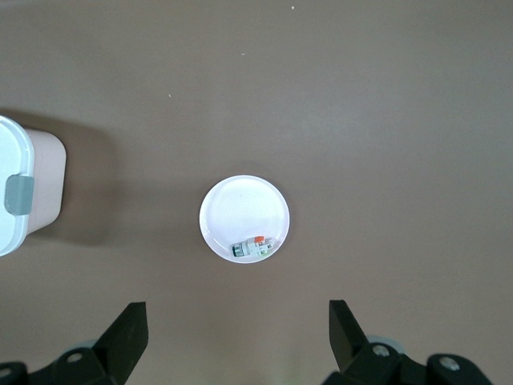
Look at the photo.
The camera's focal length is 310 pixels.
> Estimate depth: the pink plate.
64.7 cm
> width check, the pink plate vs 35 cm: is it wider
no
